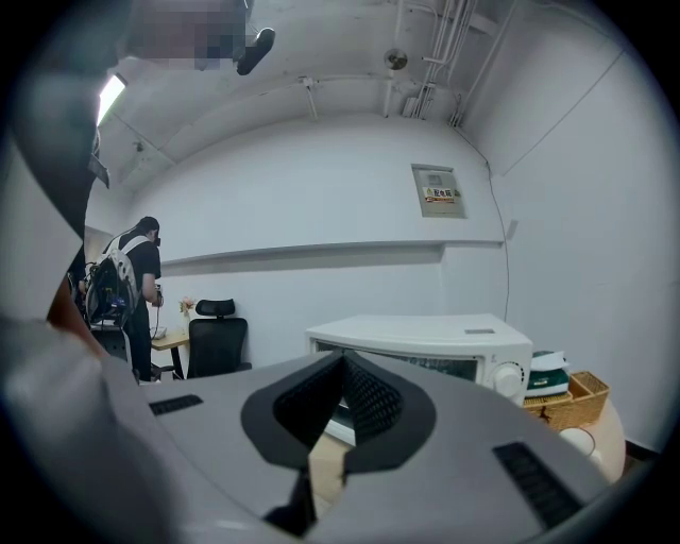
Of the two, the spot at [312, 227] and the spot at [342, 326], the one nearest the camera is the spot at [342, 326].
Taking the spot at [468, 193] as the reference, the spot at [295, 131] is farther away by 21 cm.
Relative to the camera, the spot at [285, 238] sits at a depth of 122 cm.
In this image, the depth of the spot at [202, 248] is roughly 127 cm.
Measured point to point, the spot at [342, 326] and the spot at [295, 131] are 204 cm apart.
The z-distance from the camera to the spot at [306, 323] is 128 cm.
